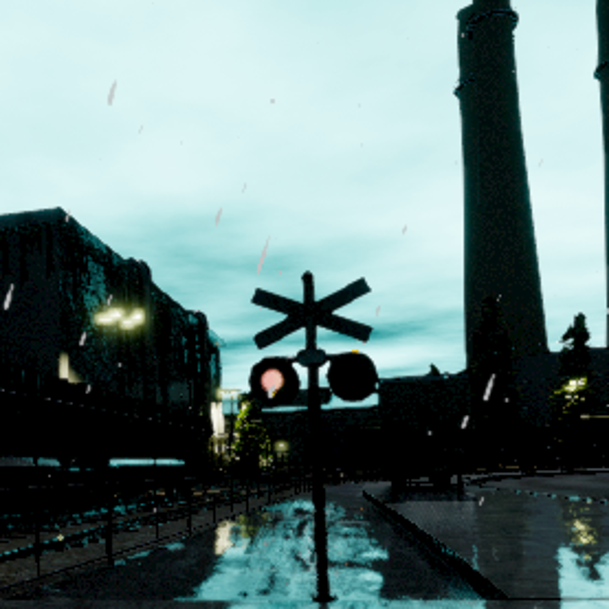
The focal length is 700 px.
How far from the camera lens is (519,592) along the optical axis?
588 centimetres

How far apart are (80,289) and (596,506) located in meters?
33.6

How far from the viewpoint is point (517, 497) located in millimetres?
20871

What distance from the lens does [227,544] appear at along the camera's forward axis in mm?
11874

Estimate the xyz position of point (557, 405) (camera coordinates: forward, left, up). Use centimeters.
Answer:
(7931, -2713, -1175)

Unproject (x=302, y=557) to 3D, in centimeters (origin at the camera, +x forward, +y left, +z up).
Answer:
(1069, 4, -404)

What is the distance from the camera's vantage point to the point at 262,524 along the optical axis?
633 inches

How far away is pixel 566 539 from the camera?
973cm

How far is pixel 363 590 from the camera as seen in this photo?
8.28 meters

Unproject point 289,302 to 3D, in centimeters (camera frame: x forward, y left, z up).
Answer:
(642, 16, -3)

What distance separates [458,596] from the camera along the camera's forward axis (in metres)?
8.15

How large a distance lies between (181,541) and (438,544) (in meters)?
4.93

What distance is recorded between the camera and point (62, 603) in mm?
5796

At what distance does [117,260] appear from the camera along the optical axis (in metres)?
46.3
